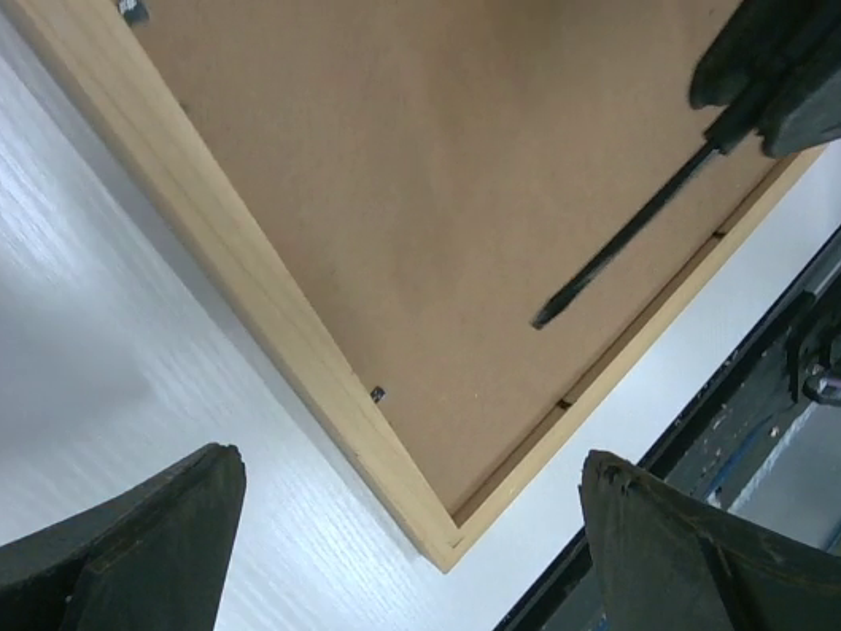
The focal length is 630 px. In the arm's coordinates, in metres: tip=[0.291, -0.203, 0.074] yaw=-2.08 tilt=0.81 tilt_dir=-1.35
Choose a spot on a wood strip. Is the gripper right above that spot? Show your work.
Wood strip: at (81, 38)
Where the gripper would land: (307, 396)
Offset right in the image: about -0.047 m
Offset up in the image: about 0.091 m
Image right, in the arm's axes = (cos(yaw), sin(yaw)) = (cos(-2.08), sin(-2.08)) = (-0.487, -0.873)
Image up, in the arm's axes = (-sin(yaw), cos(yaw)) = (0.873, -0.487)
Move = offset right * image right + offset up * image up = -0.047 * (-0.487, -0.873) + 0.091 * (0.873, -0.487) = (0.102, -0.003) m
Target = tip + move = (0.291, -0.203) + (0.102, -0.003) = (0.393, -0.206) m
Distance to move = sqrt(0.102^2 + (-0.003)^2) = 0.102 m
Lined up (within 0.02 m)? 0.102 >= 0.02, so no
